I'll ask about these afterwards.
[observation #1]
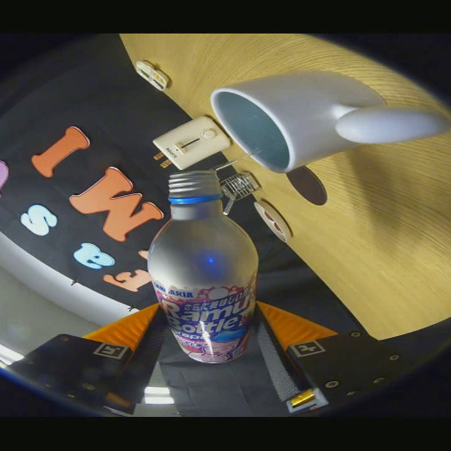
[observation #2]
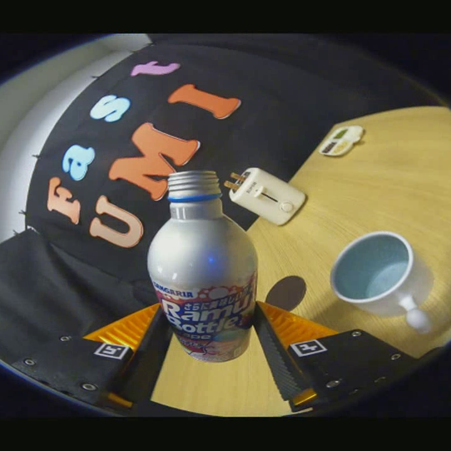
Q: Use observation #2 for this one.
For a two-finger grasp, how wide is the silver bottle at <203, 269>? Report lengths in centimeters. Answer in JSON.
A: {"estimate_cm": 6.1}
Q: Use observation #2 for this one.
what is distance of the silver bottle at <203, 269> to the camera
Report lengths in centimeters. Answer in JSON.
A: {"estimate_cm": 9.9}
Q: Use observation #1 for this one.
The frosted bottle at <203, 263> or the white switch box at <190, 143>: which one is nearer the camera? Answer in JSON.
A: {"estimate": "frosted bottle"}
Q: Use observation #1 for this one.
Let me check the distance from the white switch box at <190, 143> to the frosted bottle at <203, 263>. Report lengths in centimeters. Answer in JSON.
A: {"estimate_cm": 43.5}
